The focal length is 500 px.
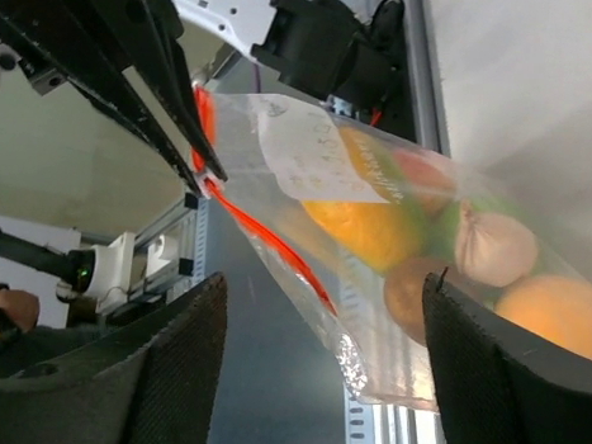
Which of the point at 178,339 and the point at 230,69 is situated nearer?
the point at 178,339

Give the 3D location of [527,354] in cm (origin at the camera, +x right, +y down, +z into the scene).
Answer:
(4.1, 2.4, 8.5)

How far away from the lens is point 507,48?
41.9cm

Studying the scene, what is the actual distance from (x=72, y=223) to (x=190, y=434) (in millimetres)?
2173

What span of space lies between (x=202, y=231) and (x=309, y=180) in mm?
648

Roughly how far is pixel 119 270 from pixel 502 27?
2.745 feet

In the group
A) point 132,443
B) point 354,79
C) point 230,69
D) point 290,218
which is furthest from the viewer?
point 230,69

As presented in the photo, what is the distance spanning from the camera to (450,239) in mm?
284

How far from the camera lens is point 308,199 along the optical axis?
258mm

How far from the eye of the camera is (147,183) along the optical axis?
190.4 cm

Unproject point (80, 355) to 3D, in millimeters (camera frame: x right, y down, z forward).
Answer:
(-39, 24, 92)

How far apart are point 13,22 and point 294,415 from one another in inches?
18.62

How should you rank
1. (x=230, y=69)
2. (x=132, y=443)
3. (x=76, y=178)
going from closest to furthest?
(x=132, y=443) → (x=230, y=69) → (x=76, y=178)

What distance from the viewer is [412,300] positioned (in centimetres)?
27.6

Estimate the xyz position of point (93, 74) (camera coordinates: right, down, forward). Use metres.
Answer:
(-0.083, -0.061, 0.209)

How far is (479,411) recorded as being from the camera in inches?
3.70

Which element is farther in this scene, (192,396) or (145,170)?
(145,170)

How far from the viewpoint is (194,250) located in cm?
87.5

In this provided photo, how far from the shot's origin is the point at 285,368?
583mm

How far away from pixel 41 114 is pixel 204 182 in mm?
1541

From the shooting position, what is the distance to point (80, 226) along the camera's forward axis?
2108 millimetres

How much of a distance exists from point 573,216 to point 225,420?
524 millimetres

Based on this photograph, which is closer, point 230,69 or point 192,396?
point 192,396
